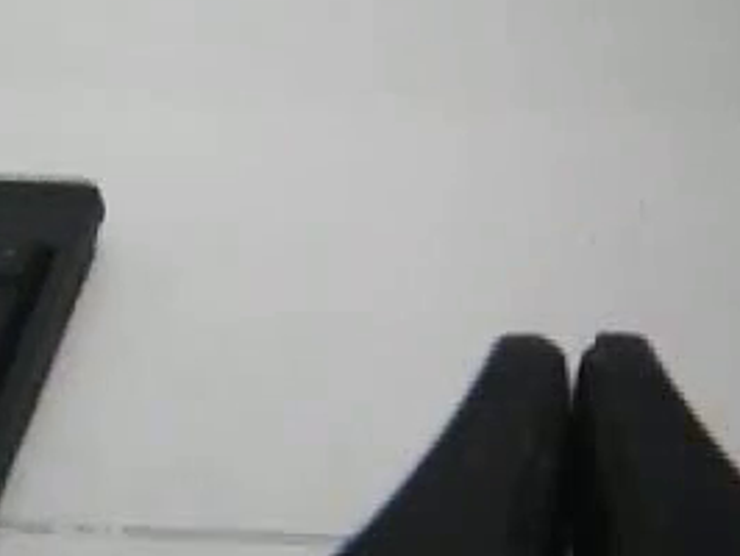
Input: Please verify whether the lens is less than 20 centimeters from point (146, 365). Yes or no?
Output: no
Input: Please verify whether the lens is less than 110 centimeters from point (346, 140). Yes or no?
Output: yes
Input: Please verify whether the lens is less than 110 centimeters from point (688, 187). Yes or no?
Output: yes
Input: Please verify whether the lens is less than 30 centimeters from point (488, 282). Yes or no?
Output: no
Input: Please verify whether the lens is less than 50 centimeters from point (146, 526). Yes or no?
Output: yes
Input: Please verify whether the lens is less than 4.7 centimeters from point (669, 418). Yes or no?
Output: no
